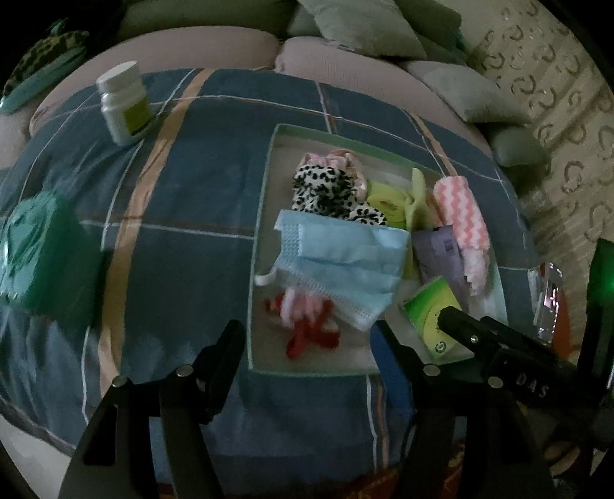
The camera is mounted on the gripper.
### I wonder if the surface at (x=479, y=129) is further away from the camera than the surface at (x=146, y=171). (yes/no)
Yes

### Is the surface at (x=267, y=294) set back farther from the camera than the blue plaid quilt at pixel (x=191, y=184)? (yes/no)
No

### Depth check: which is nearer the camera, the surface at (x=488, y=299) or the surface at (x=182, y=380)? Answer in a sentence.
Of the surface at (x=488, y=299) and the surface at (x=182, y=380), the shallower in depth is the surface at (x=182, y=380).

